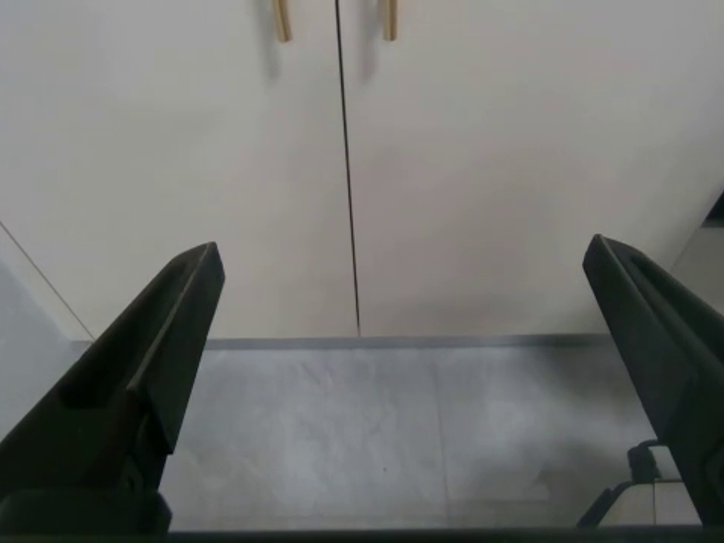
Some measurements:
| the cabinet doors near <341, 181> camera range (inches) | 19 |
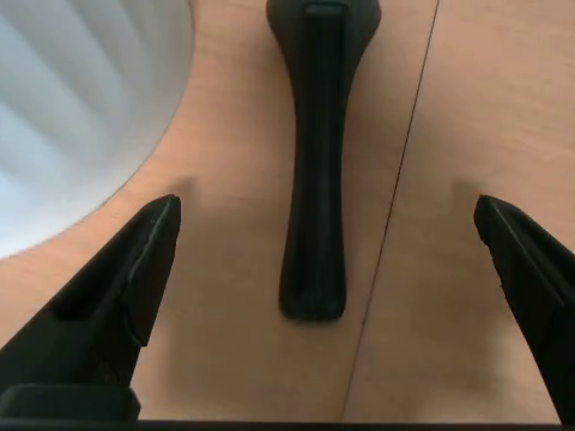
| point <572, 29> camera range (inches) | 6 |
